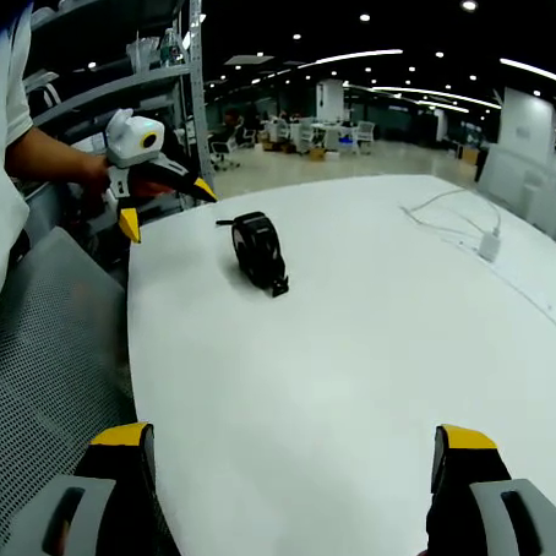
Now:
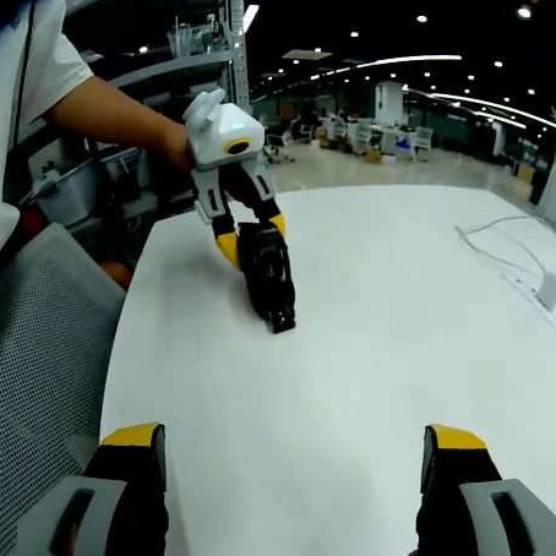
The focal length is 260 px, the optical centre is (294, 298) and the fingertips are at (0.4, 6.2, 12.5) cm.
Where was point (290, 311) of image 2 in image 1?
[283, 278]
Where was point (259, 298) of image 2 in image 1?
[256, 271]
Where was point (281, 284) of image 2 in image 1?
[272, 261]
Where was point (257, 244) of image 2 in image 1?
[253, 227]
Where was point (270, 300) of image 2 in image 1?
[266, 272]
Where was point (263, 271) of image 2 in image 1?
[263, 247]
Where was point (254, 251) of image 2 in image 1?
[251, 233]
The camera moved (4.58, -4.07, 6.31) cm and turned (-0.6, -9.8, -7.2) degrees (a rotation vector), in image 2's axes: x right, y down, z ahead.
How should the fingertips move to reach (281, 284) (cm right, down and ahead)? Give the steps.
In image 1: (272, 261)
Lens distortion: small
Without the rotation = (272, 261) rotated by (0.6, 9.8, 7.2) degrees = (321, 258)
Parallax in x = 321 − 281 = 40 px
Pixels from centre = 321 − 294 = 27 px
Depth = (focal length × move right − pixels from centre × move ahead) ÷ parallax = (260 × 4.58 − 27 × 6.31) ÷ 40 = (1190.8 − 170.37) ÷ 40 = 1020.43 ÷ 40 = 25.5 cm
Right of the camera = (x − centre x) × depth ÷ focal length = (281 − 294) × 25.5 ÷ 260 = -1.3 cm
Down from the camera = (y − centre y) × depth ÷ focal length = (284 − 298) × 25.5 ÷ 260 = -1.4 cm
From the fingertips = (right, down, depth) − fingertips = (-1.3, -1.4, 25.5) − (0.4, 6.2, 12.5) = (-1.7, -7.6, 13.0) cm
Would the fingertips close on that exact spot? no
